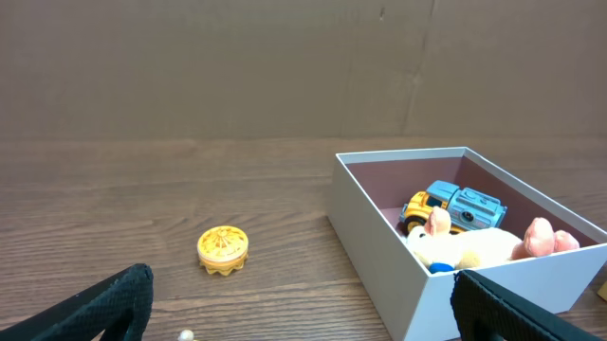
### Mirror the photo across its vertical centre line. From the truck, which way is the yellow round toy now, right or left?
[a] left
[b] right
[b] right

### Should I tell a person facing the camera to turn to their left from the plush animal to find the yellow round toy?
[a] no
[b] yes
[a] no

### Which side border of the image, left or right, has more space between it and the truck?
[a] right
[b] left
[b] left

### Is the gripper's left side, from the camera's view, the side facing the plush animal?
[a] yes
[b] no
[b] no

